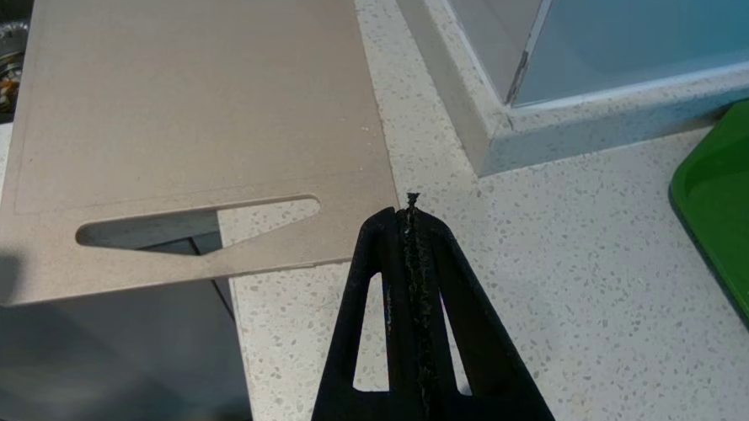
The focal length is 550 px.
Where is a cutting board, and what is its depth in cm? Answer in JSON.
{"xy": [198, 106], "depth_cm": 36.9}
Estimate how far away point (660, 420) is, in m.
0.27
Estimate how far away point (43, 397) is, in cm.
61.0
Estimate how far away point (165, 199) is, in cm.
34.1
